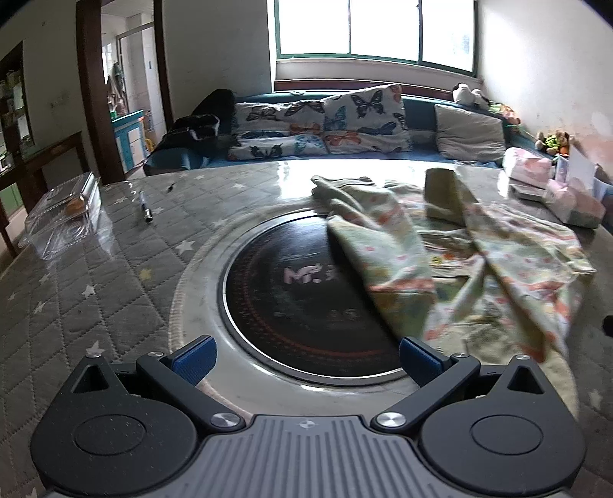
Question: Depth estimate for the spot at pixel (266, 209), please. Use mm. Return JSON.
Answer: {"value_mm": 370}

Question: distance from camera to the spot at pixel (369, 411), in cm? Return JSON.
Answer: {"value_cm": 16.2}

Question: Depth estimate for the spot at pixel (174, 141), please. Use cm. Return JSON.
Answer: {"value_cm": 121.7}

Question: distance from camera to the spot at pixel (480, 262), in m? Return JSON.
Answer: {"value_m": 0.250}

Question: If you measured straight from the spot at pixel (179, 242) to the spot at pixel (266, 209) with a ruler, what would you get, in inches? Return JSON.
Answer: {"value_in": 4.8}

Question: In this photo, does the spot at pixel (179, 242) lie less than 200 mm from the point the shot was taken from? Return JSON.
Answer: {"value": false}

